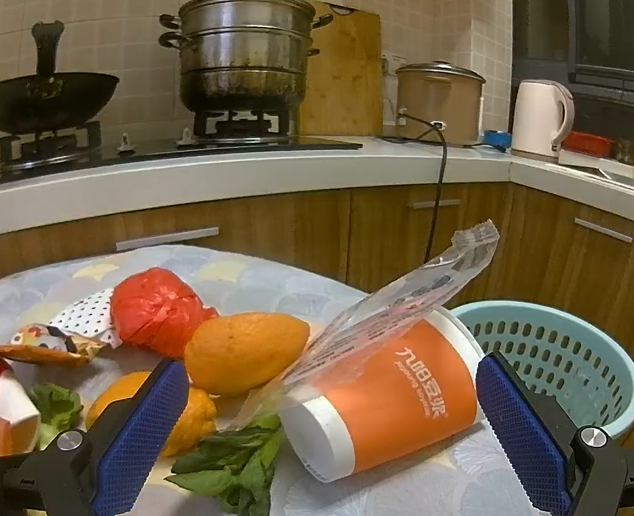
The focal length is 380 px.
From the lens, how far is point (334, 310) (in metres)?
0.340

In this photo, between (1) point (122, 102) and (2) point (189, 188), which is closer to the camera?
(2) point (189, 188)

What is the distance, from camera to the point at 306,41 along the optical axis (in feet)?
2.339

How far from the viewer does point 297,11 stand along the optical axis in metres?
0.648

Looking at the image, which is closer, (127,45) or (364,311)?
(364,311)

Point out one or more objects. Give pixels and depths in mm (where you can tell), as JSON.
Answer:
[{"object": "orange cup", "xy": [389, 403], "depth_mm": 175}, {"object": "clear plastic wrapper", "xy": [395, 293]}]

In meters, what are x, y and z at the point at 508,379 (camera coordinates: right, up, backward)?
(0.051, -0.033, -0.089)

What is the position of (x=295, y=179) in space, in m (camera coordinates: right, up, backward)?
(-0.031, 0.113, -0.536)

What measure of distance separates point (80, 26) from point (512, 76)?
154.2 cm

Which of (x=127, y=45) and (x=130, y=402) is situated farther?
(x=127, y=45)

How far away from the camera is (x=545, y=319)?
45.3 centimetres

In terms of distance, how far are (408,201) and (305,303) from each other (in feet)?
1.302

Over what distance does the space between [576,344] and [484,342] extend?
0.451 ft

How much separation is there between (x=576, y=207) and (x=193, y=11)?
0.882m

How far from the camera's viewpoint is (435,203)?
2.309 feet

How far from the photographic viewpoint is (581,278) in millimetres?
674

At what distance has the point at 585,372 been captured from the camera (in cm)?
39.9

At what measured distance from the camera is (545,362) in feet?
1.504
